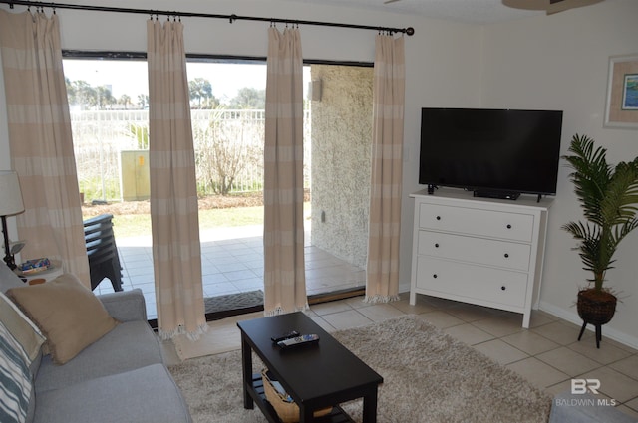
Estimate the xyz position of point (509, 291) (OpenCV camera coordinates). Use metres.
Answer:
(1.48, 0.62, 3.81)

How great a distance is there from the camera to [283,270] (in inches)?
153

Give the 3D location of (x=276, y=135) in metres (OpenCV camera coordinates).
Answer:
(-0.32, -0.57, 3.66)

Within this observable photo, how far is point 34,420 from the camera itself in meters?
1.87

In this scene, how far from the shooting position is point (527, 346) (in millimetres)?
3504

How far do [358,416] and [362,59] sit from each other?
274 cm

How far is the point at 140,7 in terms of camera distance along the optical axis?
3207 mm

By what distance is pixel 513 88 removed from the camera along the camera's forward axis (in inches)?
169

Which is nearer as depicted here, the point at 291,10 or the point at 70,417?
the point at 70,417

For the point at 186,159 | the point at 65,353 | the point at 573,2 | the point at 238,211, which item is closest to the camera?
the point at 573,2

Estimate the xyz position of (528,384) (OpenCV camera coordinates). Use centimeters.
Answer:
(127, 105, 296)

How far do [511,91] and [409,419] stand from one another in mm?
3003

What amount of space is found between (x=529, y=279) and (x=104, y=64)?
343cm

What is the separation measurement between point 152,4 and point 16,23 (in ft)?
2.65

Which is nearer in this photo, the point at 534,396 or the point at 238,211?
the point at 534,396

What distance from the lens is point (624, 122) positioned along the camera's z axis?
11.4 feet

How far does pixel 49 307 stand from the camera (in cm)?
236

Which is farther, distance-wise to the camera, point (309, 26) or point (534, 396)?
point (309, 26)

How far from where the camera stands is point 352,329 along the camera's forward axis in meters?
3.68

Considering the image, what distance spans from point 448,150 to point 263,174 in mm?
1559

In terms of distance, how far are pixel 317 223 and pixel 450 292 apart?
69.7 inches

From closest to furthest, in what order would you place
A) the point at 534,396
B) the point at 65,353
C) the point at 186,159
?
the point at 65,353 < the point at 534,396 < the point at 186,159

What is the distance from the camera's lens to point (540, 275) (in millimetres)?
4137
